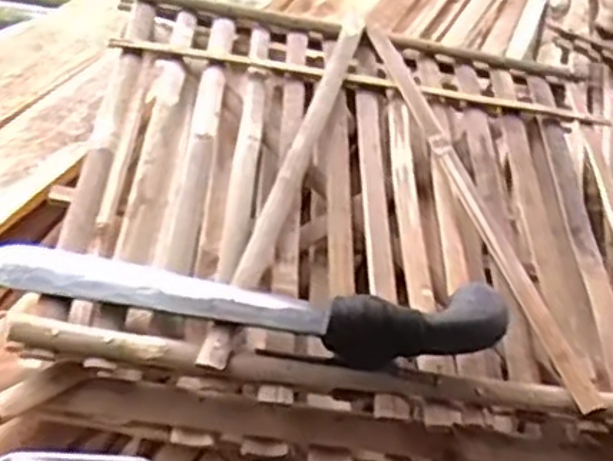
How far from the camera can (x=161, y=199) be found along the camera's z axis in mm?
723

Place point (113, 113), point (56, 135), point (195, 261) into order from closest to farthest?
point (195, 261), point (113, 113), point (56, 135)

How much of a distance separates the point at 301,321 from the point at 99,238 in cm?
18.7

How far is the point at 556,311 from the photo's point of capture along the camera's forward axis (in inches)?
27.31

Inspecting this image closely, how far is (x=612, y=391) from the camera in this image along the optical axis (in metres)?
0.650

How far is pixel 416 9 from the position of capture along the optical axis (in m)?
1.131

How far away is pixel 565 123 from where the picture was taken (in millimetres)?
909

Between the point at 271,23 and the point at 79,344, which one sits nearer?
the point at 79,344

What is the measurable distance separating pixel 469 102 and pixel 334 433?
1.406 ft

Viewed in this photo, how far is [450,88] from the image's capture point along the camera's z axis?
914 millimetres

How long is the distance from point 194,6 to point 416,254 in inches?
15.15

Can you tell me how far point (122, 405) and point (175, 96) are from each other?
32.3 centimetres

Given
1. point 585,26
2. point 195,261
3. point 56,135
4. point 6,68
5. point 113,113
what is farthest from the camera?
point 585,26

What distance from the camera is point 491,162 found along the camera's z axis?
0.829 m

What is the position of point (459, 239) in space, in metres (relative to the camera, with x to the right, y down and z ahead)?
(0.129, 0.008, 0.738)

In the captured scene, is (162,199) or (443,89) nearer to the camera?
(162,199)

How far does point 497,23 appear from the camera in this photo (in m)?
1.156

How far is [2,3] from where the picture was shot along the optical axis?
7.210 ft

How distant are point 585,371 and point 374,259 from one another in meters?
0.184

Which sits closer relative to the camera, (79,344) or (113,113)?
(79,344)

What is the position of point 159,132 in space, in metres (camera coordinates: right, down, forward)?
(-0.127, -0.085, 0.760)

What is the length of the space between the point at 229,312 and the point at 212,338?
0.072ft

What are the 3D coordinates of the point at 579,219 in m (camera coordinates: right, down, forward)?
(0.251, -0.010, 0.797)
